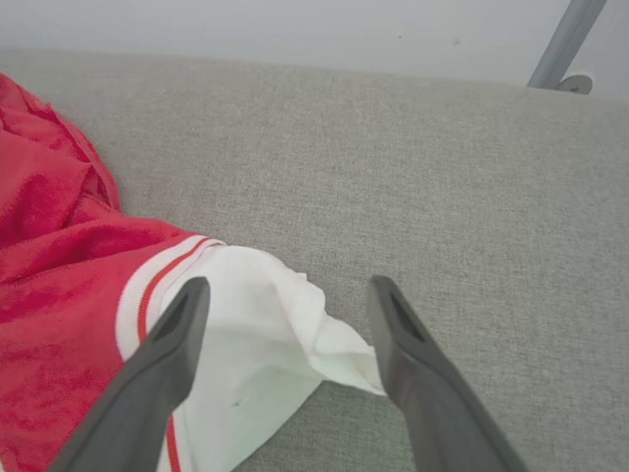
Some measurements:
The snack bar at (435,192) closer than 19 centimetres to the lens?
Not in view

Find a slanted grey metal bar. Give the pixel, then the depth in cm.
(576,12), 45 centimetres

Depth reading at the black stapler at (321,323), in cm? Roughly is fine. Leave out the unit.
Black stapler not visible

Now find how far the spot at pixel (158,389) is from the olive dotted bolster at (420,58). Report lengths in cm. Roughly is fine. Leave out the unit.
Not in this picture

